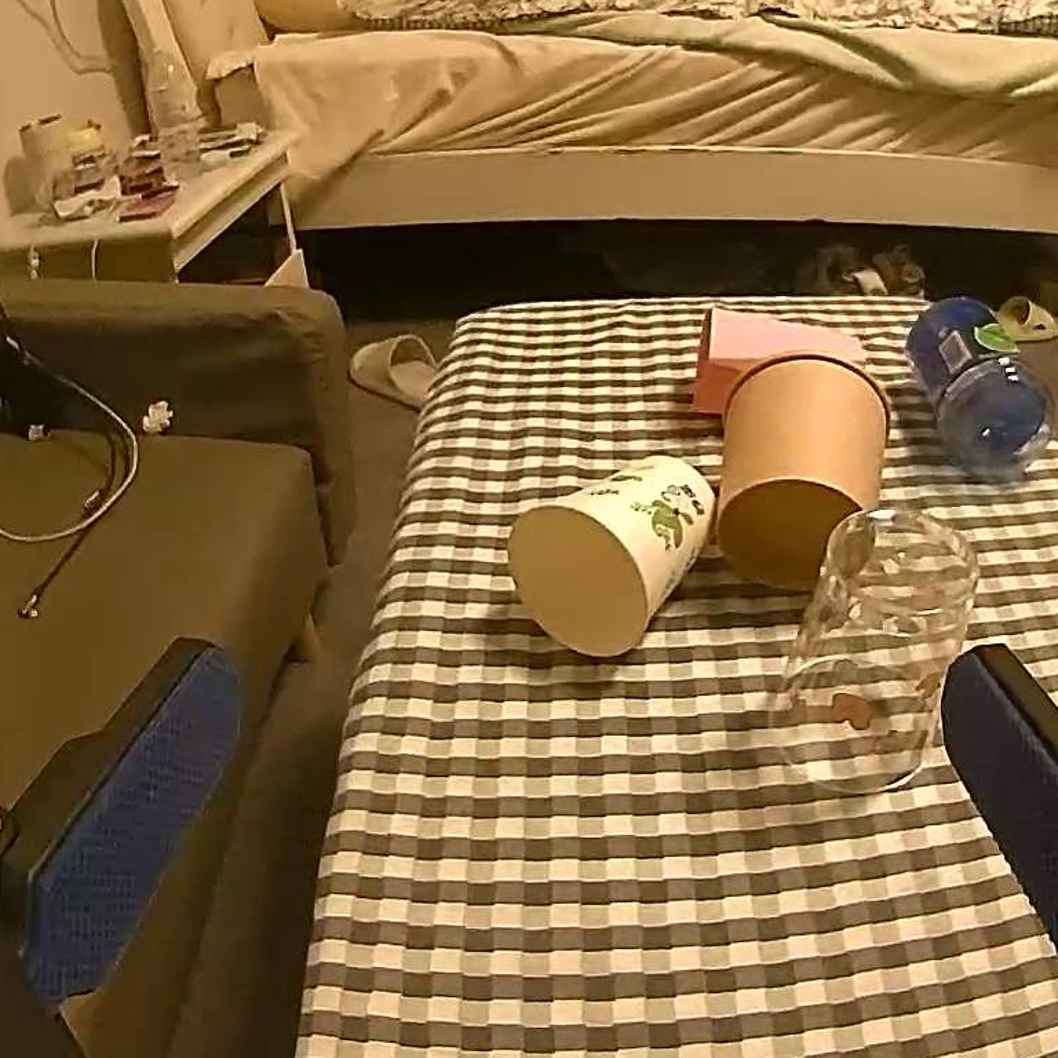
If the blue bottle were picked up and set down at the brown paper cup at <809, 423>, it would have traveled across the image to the left.
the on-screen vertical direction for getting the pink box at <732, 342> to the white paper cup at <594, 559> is down
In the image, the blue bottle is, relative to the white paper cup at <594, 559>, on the right.
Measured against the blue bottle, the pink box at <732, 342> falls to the left in the image.
